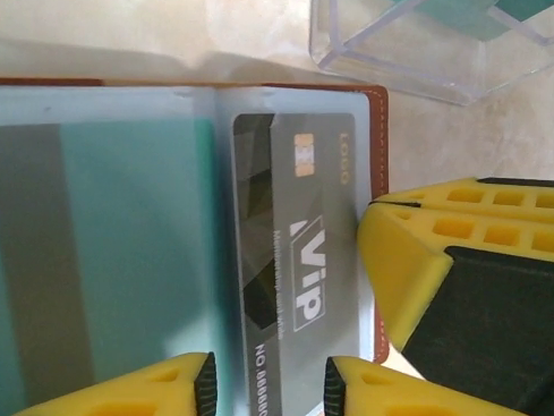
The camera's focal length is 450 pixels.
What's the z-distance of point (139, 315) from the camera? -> About 93 millimetres
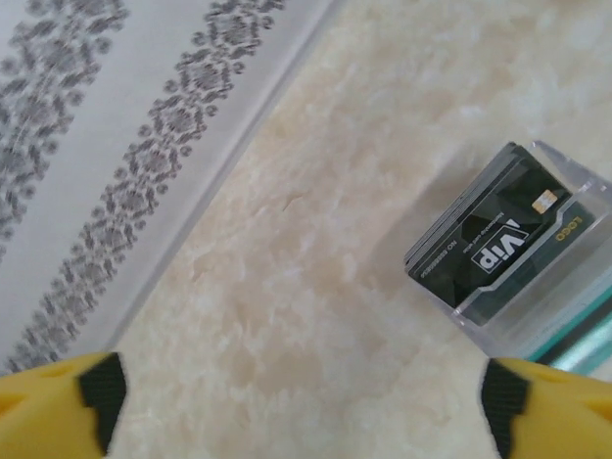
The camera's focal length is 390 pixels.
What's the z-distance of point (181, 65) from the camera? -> About 418 millimetres
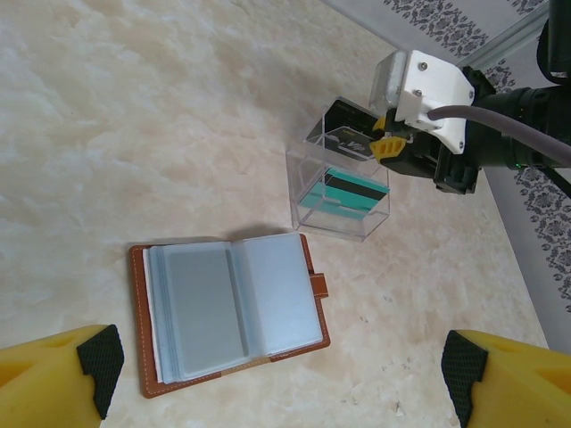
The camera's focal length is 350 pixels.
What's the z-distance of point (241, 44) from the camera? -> About 415 millimetres
